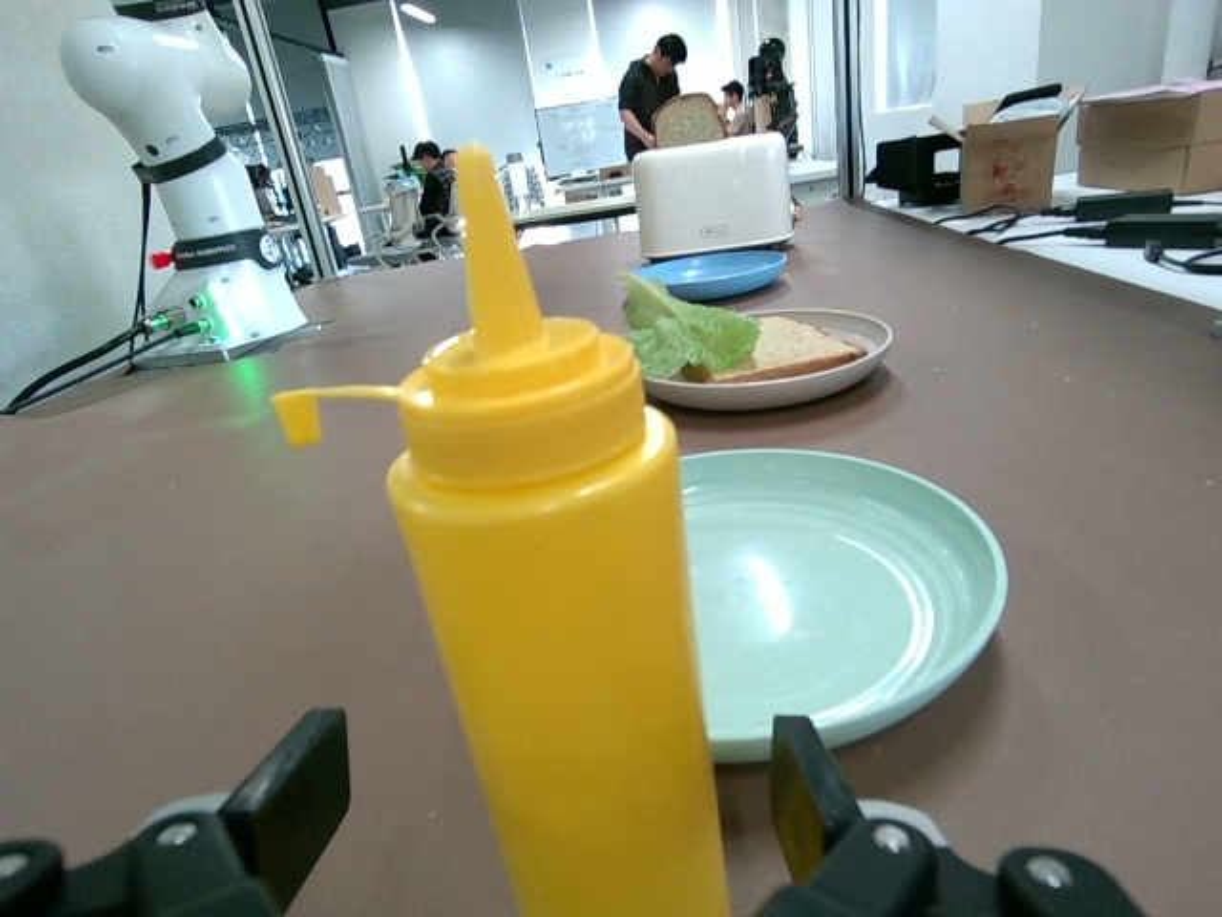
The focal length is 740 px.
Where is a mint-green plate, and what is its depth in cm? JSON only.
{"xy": [850, 581], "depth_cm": 29.1}
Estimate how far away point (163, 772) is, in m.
0.259
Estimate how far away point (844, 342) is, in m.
0.540
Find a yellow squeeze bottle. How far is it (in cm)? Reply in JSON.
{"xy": [531, 486], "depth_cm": 10.0}
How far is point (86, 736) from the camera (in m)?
0.283
